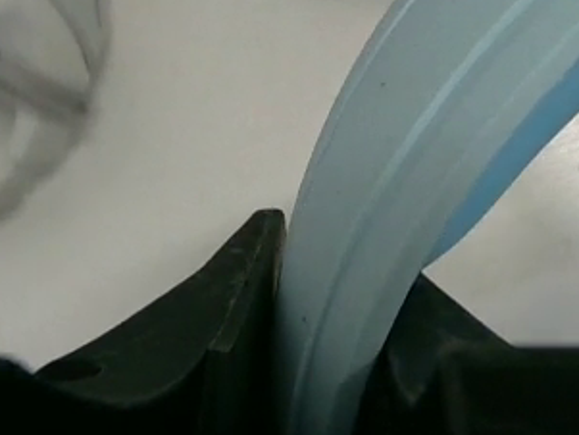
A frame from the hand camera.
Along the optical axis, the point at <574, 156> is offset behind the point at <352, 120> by 284 mm.
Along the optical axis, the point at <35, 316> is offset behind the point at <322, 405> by 334 mm.
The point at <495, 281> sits 385 mm from the camera.
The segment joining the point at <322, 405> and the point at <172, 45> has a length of 358 mm.
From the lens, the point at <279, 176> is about 407 mm away.
